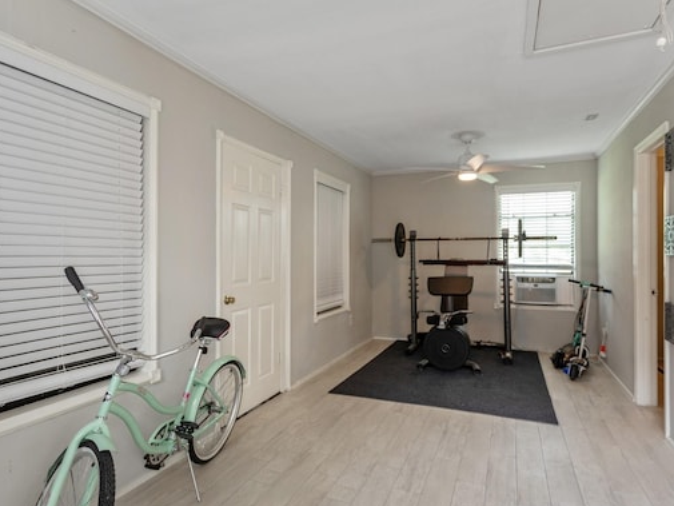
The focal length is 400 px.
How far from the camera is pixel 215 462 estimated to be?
2597 millimetres

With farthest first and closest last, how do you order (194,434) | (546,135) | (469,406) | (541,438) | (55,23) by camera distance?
(546,135) > (469,406) > (541,438) > (194,434) > (55,23)

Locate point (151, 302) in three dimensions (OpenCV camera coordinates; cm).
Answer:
(-108, 29, 240)

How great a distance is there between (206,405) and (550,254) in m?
4.65

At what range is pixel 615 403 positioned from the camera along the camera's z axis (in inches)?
132

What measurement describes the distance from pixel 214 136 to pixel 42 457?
81.7 inches

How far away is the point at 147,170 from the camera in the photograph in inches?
93.9

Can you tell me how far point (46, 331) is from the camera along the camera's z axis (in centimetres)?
193

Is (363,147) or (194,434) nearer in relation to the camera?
(194,434)

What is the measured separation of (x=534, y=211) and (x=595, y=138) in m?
1.35

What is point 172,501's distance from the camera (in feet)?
7.27

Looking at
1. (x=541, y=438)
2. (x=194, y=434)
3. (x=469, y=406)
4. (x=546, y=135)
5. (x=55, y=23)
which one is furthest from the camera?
(x=546, y=135)

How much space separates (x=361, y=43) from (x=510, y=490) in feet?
8.87

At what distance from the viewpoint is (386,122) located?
3.77 metres

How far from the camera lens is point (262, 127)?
3484 mm

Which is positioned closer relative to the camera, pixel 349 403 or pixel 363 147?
pixel 349 403

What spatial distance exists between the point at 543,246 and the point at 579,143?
57.4 inches

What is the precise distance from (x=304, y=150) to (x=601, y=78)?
265cm

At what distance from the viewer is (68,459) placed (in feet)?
5.27

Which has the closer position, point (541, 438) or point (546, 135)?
point (541, 438)

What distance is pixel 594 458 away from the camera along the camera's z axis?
99.4 inches

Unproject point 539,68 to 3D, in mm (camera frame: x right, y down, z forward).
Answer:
(1361, -1233, 2582)

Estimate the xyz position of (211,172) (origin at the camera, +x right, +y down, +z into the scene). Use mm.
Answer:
(-886, -572, 2876)
